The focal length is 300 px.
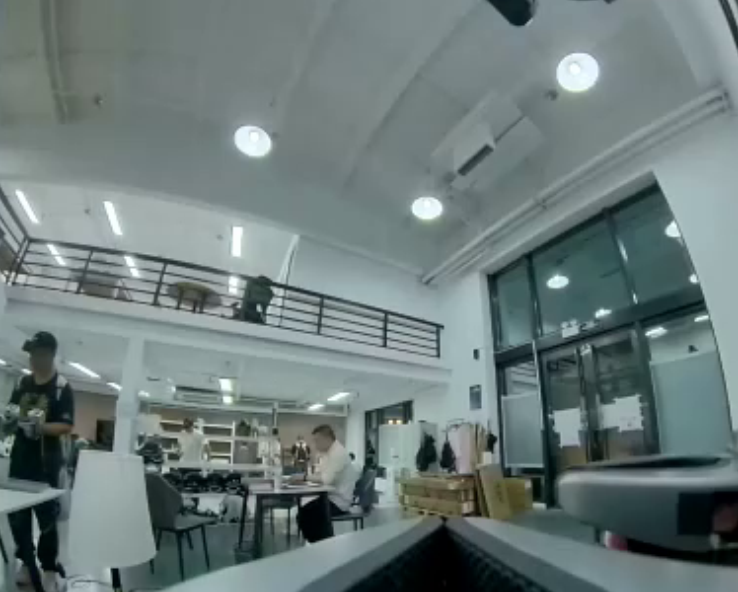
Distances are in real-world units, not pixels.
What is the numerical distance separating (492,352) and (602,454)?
102.33 inches

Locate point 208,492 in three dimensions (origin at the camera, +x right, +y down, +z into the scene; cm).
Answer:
(-222.9, 236.7, 321.8)

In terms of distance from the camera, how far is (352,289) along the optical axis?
5727mm

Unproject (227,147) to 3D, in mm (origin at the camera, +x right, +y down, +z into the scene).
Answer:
(-2383, -2540, 4958)

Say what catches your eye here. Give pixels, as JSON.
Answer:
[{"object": "lamp", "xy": [107, 514]}]

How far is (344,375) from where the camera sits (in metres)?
5.210

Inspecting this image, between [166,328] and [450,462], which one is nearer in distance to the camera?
[166,328]

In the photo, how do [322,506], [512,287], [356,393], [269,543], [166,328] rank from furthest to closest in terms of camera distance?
[356,393]
[512,287]
[166,328]
[269,543]
[322,506]

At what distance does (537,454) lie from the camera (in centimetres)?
357.6

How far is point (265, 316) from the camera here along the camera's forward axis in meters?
4.969

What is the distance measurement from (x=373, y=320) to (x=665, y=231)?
4.854 m

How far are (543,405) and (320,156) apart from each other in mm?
5465

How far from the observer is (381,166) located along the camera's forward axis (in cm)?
532.6

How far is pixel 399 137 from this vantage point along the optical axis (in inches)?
190.25

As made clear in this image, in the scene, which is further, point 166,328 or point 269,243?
point 269,243

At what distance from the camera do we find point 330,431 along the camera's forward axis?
257.7 cm

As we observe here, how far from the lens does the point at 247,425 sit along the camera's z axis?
4.020 m

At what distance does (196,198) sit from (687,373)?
24.303 feet
